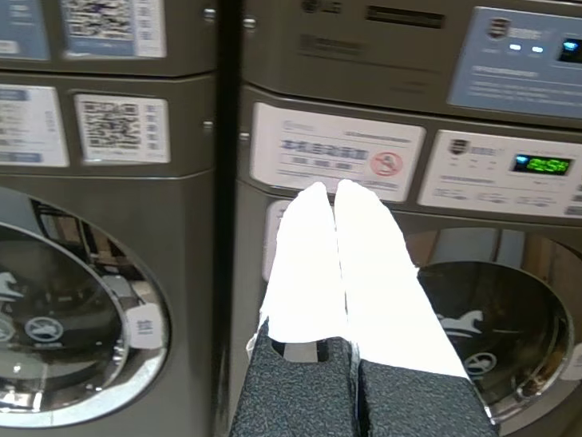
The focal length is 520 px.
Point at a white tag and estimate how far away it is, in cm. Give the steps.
Position in the image: (324, 148)
Opposite edges: (252, 142), (415, 166)
Size in pixels = sqrt((415 - 252)^2 + (166 - 142)^2) = 165 px
True size ≈ 19.2 cm
Distance = focal length * true size / size in pixels = 520 * 19.2 / 165 = 60.5 cm
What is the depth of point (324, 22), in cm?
51.4
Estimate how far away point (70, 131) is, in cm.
60.2
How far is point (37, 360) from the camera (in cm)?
86.2
